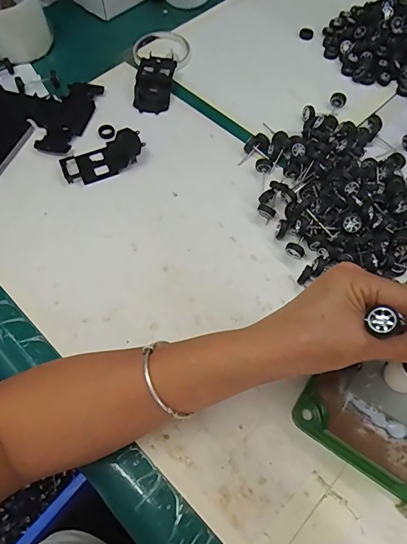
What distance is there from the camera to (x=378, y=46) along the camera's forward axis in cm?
54.8

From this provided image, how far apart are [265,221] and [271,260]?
0.153 ft

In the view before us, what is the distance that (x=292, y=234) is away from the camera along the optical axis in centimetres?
42.2

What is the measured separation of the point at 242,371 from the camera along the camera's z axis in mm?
275

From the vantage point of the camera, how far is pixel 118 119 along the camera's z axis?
50.9 centimetres

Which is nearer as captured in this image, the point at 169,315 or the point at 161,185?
the point at 169,315

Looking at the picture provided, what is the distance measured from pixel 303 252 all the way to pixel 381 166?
148mm

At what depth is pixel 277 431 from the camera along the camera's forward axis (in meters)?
0.340

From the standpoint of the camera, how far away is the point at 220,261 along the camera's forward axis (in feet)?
1.383

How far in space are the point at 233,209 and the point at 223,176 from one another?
5.2cm

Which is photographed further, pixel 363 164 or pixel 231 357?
pixel 363 164

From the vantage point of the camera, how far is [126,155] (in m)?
0.470

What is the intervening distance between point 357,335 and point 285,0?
606 mm

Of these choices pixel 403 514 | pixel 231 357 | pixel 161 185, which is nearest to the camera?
pixel 231 357

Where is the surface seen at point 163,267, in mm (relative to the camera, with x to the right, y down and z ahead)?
(-41, -4, 414)

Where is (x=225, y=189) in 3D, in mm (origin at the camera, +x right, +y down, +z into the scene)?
(26, -96, 470)

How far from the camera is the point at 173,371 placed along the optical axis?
0.924 ft

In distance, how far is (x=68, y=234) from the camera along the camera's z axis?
432 millimetres

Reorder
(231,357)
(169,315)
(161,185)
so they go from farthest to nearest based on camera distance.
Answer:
1. (161,185)
2. (169,315)
3. (231,357)

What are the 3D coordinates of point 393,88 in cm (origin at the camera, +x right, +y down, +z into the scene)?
(25.5, -24.6, 54.3)

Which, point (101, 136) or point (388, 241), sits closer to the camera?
point (388, 241)

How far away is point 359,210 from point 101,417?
31.1 cm

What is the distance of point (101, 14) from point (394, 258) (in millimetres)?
547
